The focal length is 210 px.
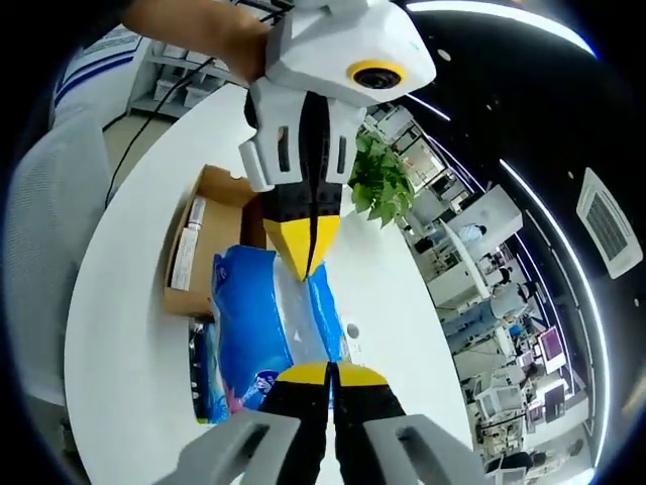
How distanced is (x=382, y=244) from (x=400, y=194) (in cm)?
29.3

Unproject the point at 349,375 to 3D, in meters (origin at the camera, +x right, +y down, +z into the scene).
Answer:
(0.008, 0.053, 0.088)

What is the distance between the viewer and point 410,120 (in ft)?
16.466

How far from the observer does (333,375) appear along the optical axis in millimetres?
100

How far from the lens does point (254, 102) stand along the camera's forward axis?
0.254 ft

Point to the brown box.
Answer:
[198,243]

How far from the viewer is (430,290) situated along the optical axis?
3.053 meters

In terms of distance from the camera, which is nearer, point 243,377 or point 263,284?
point 243,377

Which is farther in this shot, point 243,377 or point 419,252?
point 419,252

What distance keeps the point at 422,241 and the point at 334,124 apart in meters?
3.900

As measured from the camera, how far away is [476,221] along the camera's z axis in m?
4.411

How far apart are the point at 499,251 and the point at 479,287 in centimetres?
358.9

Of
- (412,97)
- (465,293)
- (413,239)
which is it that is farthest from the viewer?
(412,97)

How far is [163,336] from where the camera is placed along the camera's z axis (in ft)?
0.750

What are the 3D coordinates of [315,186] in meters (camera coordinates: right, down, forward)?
(-0.010, -0.046, 0.124)

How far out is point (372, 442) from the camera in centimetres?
4.4

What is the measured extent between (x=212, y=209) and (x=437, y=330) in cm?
92.7

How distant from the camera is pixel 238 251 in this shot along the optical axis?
13.8 cm
